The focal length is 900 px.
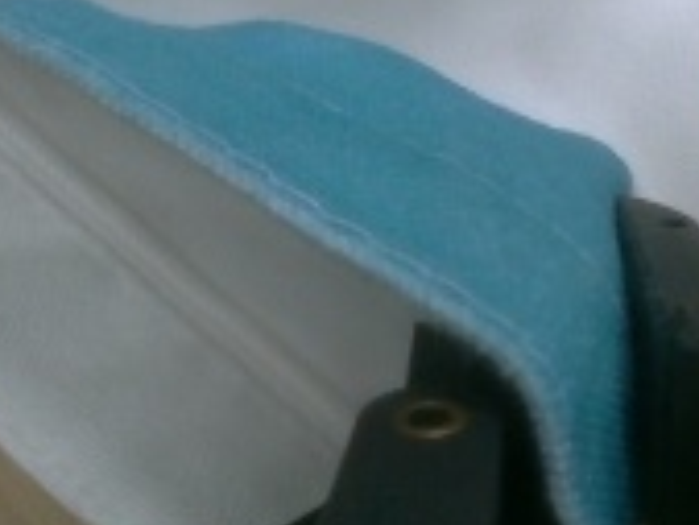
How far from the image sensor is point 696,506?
0.243 ft

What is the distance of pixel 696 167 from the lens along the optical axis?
160 mm

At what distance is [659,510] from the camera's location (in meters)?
0.08

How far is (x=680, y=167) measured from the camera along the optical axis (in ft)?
0.52

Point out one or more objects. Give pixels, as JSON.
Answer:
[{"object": "blue hem", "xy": [444, 192]}]

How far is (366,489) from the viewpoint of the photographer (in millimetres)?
64
